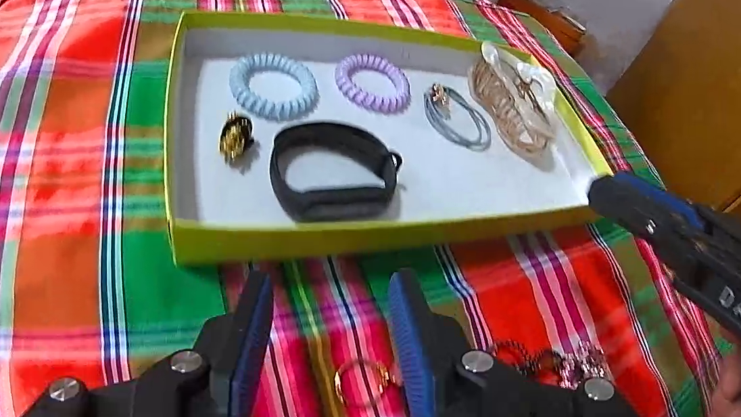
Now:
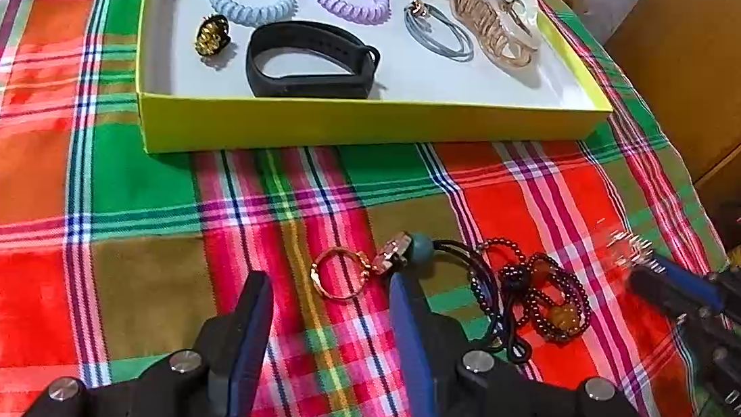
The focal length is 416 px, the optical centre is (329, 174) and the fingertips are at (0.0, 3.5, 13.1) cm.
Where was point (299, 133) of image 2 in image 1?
[323, 246]
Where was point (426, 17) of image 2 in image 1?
[446, 103]
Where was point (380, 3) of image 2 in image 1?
[401, 90]
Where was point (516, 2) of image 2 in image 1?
[534, 82]
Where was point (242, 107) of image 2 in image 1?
[271, 231]
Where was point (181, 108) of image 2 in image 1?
[213, 235]
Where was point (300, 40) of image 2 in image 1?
[322, 140]
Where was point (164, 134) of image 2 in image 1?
[194, 252]
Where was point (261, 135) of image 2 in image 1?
[287, 248]
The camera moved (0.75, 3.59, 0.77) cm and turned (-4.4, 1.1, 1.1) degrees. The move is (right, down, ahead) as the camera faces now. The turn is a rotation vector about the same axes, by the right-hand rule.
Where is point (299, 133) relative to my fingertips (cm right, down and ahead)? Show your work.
In image 1: (323, 246)
Lens distortion: small
Without the rotation = (323, 246) rotated by (4.4, -1.1, -1.1) degrees = (316, 214)
Parallax in y = 214 − 133 = 81 px
Pixels from centre = 214 − 174 = 40 px
Depth = (focal length × move down − pixels from centre × move ahead) / parallax = (416 × 3.59 − 40 × 0.77) / 81 = (1493.44 − 30.8) / 81 = 1462.64 / 81 = 18.1 cm
Right of the camera = (x − centre x) × depth / focal length = (299 − 329) × 18.1 / 416 = -1.3 cm
Down from the camera = (y − centre y) × depth / focal length = (133 − 174) × 18.1 / 416 = -1.8 cm
From the fingertips = (right, down, depth) − fingertips = (-1.3, -1.8, 18.1) − (0.0, 3.5, 13.1) = (-1.3, -5.3, 5.0) cm
Between the fingers? no
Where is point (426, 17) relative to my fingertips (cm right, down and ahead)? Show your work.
In image 1: (446, 103)
Lens distortion: too large to triangulate
Depth by eye ≈ 27.4 cm
Right of the camera ≈ 6.9 cm
Down from the camera ≈ -11.0 cm
From the fingertips = (right, down, depth) − fingertips = (6.9, -11.0, 27.4) − (0.0, 3.5, 13.1) = (6.9, -14.5, 14.3) cm
Between the fingers? no
